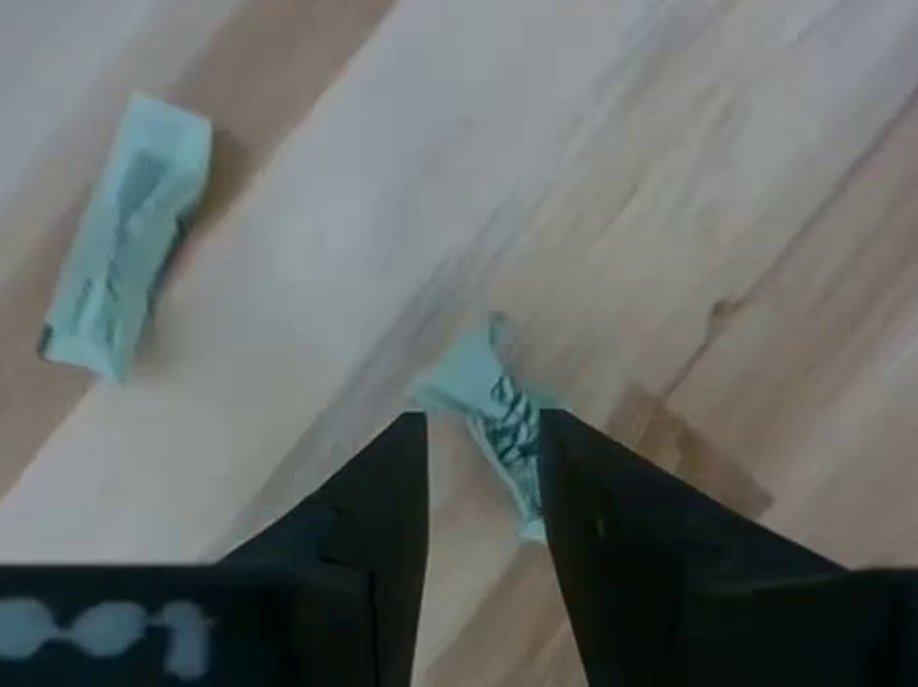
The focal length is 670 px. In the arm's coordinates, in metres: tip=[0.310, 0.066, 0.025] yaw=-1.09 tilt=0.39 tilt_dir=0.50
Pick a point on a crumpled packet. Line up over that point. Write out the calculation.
Crumpled packet: at (485, 399)
Where the gripper would land: (479, 422)
Gap right in the picture ≈ 0.001 m
Gap up in the picture ≈ 0.005 m
Picture right, in the arm's axes = (cos(yaw), sin(yaw)) = (cos(-1.09), sin(-1.09)) = (0.462, -0.887)
Picture up, in the arm's axes = (-sin(yaw), cos(yaw)) = (0.887, 0.462)
Move = gap right × picture right + gap up × picture up = 0.001 × (0.462, -0.887) + 0.005 × (0.887, 0.462) = (0.005, 0.001) m
Goal = tip + move = (0.310, 0.066) + (0.005, 0.001) = (0.315, 0.067) m
Distance to move = √(0.005² + 0.001²) = 0.005 m
Already lined up (within 0.02 m)? 0.005 < 0.02, so yes
